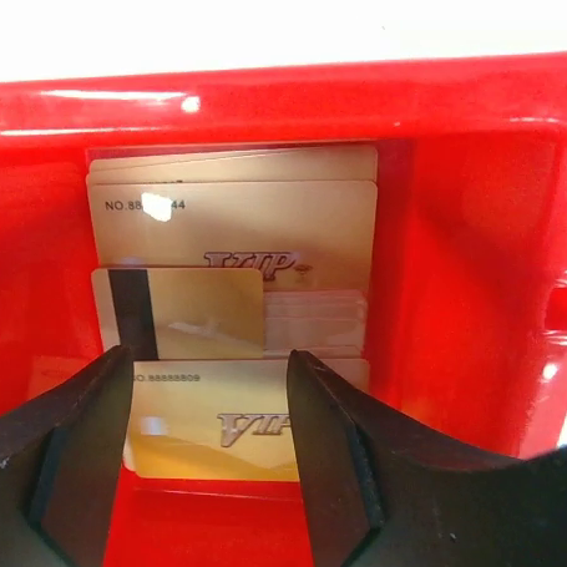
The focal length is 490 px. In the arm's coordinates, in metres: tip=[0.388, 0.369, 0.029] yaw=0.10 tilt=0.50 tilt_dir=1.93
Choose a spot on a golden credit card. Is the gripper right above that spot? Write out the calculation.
Golden credit card: at (163, 312)
Spot straight below the gripper: (209, 356)
Gap right in the picture: about -0.014 m
Gap up in the picture: about 0.014 m
Picture right, in the arm's axes = (cos(yaw), sin(yaw)) = (cos(0.10), sin(0.10)) = (0.995, 0.100)
Picture up, in the arm's axes = (-sin(yaw), cos(yaw)) = (-0.100, 0.995)
Move = gap right * picture right + gap up * picture up = -0.014 * (0.995, 0.100) + 0.014 * (-0.100, 0.995) = (-0.015, 0.013) m
New position = tip + move = (0.388, 0.369) + (-0.015, 0.013) = (0.373, 0.382) m
Length of the move = sqrt((-0.015)^2 + 0.013^2) = 0.01985 m
Lined up (within 0.02 m)? 0.01985 < 0.02, so yes
